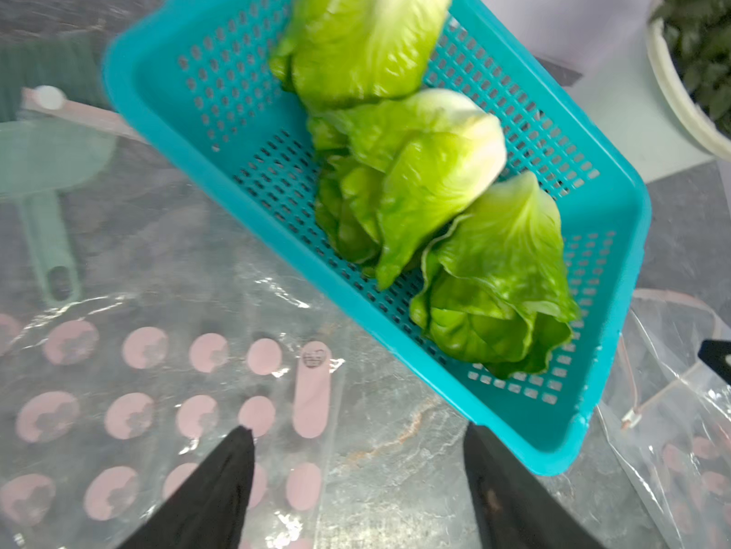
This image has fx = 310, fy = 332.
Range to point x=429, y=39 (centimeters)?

~22.4 centimetres

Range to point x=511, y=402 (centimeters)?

~24.9 centimetres

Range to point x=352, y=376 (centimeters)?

~27.2 centimetres

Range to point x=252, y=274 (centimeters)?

~25.7 centimetres

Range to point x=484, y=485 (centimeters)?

~8.5 centimetres

